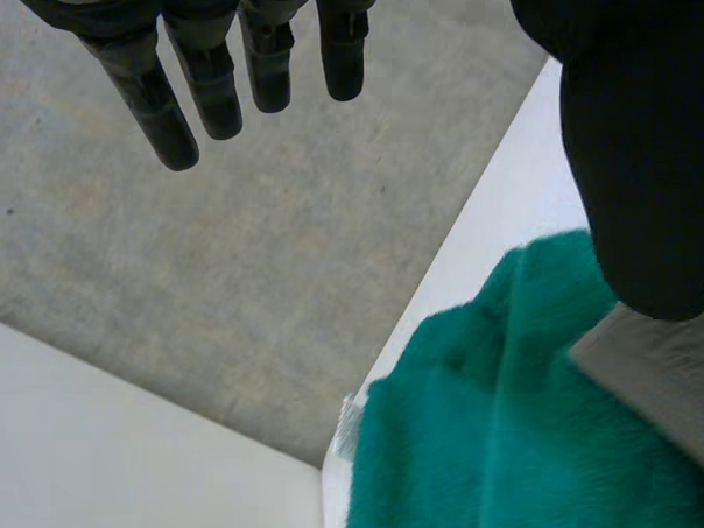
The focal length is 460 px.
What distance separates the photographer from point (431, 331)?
0.303m

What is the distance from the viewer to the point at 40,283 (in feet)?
1.783

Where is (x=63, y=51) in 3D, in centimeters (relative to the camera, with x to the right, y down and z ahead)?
(-32.2, -23.7, 51.1)

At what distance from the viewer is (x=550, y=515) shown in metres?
0.141

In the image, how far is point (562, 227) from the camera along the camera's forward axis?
1.059 feet

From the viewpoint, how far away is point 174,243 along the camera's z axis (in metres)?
0.551

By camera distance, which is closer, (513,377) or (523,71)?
(513,377)

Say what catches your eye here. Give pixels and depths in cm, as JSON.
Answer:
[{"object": "green cloth", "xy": [494, 427], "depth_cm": 20.9}]

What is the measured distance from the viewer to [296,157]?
551 mm

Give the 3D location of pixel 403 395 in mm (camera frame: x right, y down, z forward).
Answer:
(33, 83, 288)

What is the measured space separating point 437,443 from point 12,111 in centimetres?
57.2

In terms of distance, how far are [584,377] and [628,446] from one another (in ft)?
0.107

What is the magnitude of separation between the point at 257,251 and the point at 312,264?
70 mm

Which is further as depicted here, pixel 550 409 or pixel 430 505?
pixel 430 505

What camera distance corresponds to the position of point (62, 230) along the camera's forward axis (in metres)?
0.537

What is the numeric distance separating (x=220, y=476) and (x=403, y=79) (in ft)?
1.623

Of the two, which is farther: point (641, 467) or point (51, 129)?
point (51, 129)

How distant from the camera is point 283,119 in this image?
0.543 m
